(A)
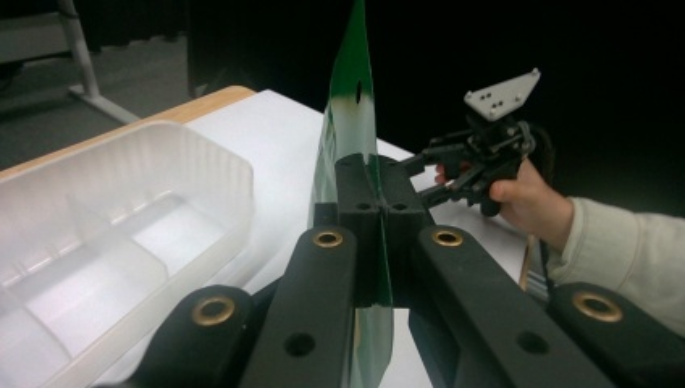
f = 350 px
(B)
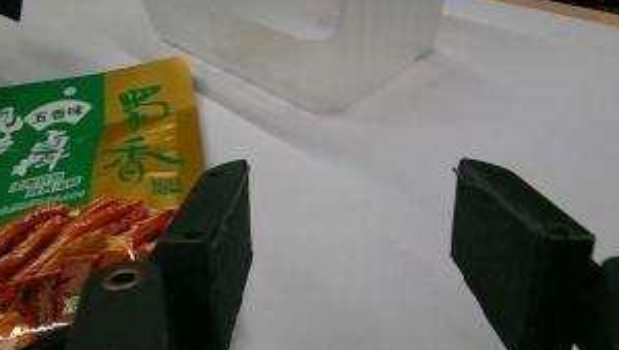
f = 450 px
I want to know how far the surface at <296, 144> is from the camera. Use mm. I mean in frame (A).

Roughly 552 mm.

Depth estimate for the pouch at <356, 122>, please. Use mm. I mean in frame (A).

About 123 mm.

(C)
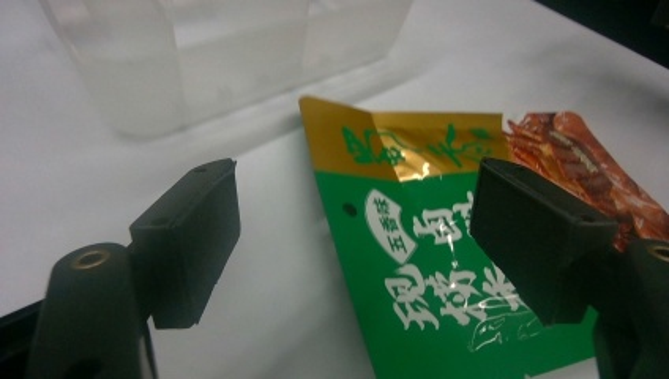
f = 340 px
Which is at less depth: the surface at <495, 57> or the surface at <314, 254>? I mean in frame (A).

the surface at <314, 254>

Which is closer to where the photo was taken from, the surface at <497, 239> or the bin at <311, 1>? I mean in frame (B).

The surface at <497, 239> sits closer.

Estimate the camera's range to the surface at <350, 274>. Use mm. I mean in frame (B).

193 mm, roughly.

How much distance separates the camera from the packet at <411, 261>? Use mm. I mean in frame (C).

I'd estimate 155 mm.

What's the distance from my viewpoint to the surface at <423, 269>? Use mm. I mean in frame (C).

Estimated at 155 mm.

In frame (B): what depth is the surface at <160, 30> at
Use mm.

About 371 mm.

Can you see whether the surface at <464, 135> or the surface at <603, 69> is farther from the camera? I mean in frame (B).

The surface at <603, 69> is the farther one.

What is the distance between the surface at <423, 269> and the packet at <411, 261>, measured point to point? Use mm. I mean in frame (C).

About 7 mm.

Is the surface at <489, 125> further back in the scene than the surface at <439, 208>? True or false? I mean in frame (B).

True.

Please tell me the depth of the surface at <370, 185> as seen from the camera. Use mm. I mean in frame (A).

Its depth is about 101 mm.

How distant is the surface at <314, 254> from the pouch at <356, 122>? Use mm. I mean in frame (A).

Close to 65 mm.

